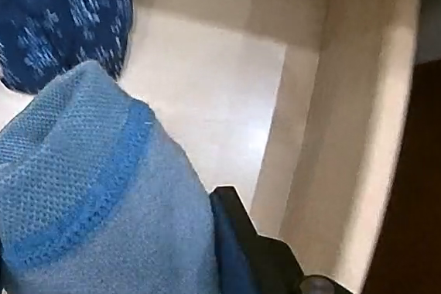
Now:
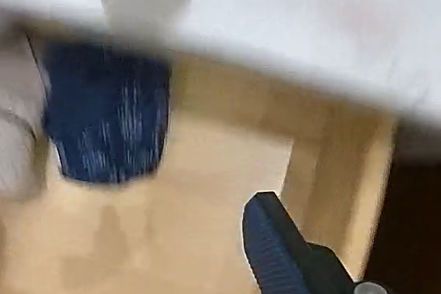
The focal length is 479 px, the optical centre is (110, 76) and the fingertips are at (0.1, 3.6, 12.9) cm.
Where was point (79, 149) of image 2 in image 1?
[20, 46]
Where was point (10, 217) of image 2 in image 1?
out of view
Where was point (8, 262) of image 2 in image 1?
out of view
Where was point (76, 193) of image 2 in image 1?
[21, 104]
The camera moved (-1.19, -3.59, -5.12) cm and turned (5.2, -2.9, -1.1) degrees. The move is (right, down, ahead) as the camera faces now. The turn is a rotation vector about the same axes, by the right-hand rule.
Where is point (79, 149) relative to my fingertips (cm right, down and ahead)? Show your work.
Same point in image 1: (20, 46)
Lens distortion: small
Corrected for the turn = (20, 46) rotated by (-5.2, 2.9, 1.1) degrees = (45, 88)
Parallax in y = 88 - 149 = -61 px
Pixels from centre = 88 - 76 = 12 px
Depth = (focal length * move down - pixels from centre * move ahead) / parallax = (479 * (-3.59) - 12 * (-5.12)) / (-61) = (-1719.61 - (-61.44)) / (-61) = -1658.17 / (-61) = 27.2 cm
Right of the camera = (x - centre x) * depth / focal length = (79 - 110) * 27.2 / 479 = -1.8 cm
Down from the camera = (y - centre y) * depth / focal length = (149 - 76) * 27.2 / 479 = 4.1 cm
Offset = (right, down, depth) - fingertips = (-1.8, 4.1, 27.2) - (0.1, 3.6, 12.9) = (-1.9, 0.5, 14.3) cm
Is that point where the fingertips would close? no
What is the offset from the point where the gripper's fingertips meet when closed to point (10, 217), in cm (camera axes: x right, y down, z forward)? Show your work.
Same point in image 1: out of view, so can't triangulate
Depth ≈ 28.9 cm
Right of the camera ≈ -6.3 cm
Down from the camera ≈ 8.9 cm
Offset = (right, down, depth) - fingertips = (-6.3, 8.9, 28.9) - (0.1, 3.6, 12.9) = (-6.4, 5.3, 16.0) cm
Is that point where the fingertips would close? no
